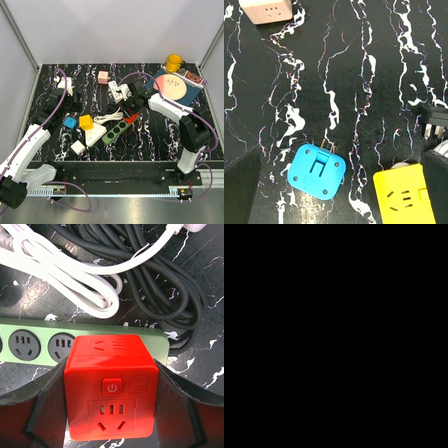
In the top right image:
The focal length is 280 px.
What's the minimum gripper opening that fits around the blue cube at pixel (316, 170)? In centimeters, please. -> 6.6 centimeters
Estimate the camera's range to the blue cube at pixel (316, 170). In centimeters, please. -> 33.9 centimeters
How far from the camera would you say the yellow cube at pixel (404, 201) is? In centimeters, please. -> 25.8 centimeters
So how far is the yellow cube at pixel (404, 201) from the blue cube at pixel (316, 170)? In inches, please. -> 4.9 inches
